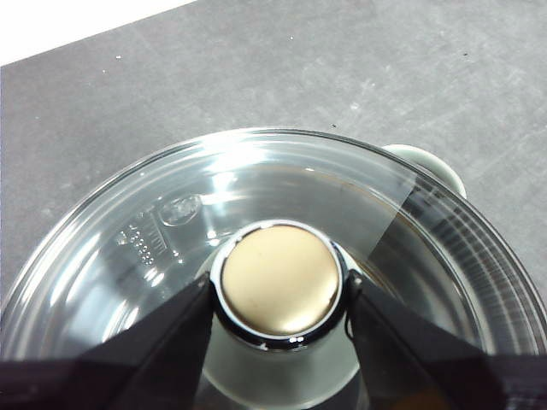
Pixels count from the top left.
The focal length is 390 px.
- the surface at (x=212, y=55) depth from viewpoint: 48.6 cm
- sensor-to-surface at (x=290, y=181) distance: 24.7 cm
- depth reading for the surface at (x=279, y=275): 11.7 cm
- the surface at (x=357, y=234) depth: 24.8 cm
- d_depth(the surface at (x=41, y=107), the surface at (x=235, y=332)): 31.4 cm
